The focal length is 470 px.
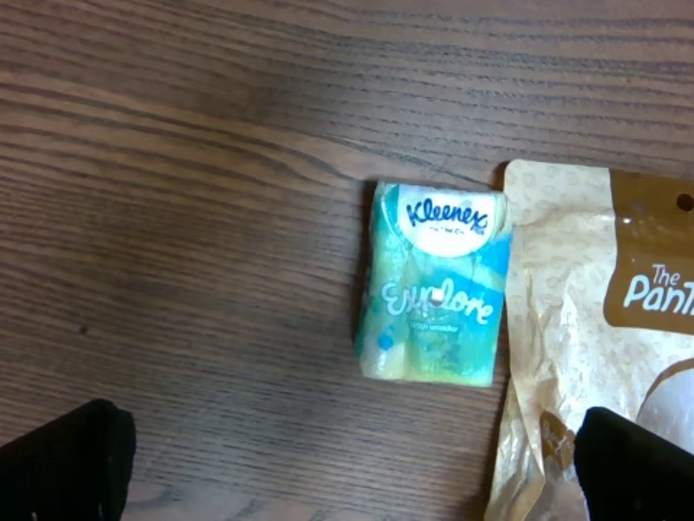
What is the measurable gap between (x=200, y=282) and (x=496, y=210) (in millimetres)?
121

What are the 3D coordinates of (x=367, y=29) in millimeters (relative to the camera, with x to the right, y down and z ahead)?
(8, -91, 184)

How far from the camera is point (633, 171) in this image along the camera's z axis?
0.656 feet

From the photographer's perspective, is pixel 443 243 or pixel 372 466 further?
pixel 372 466

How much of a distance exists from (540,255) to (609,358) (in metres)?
0.05

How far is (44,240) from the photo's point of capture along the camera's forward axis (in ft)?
0.62

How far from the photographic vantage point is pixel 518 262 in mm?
181

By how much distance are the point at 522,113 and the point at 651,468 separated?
0.507ft

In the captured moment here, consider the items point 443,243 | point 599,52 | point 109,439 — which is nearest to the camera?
point 109,439

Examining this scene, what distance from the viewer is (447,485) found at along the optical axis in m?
0.22

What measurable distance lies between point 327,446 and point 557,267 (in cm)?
12.4

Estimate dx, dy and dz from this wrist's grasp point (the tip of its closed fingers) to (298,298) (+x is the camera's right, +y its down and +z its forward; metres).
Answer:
(-0.020, -0.018, 0.103)

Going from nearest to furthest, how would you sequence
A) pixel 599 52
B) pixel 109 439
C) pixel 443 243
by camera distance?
pixel 109 439 < pixel 443 243 < pixel 599 52

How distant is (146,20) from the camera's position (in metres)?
0.18

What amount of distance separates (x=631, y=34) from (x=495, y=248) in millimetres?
110

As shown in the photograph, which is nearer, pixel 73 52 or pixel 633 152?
pixel 73 52

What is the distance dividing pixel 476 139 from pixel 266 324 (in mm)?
117

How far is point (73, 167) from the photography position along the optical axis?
184 millimetres

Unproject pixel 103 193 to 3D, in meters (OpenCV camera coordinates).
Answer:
(-0.097, -0.027, 0.187)

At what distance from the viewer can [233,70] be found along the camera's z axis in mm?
183

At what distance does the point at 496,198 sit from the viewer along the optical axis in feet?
0.56

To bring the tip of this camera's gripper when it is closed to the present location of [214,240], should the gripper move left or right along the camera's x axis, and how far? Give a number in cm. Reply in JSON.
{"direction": "left", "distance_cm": 5.4}

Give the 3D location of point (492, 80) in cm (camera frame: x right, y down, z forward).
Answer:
(5.9, -7.3, 19.0)

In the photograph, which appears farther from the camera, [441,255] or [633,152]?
[633,152]

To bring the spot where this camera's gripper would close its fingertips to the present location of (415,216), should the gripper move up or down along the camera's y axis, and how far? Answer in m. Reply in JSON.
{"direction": "up", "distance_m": 0.050}

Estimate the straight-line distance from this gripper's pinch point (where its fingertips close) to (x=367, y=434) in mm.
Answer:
124

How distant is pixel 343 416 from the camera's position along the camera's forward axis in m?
0.21
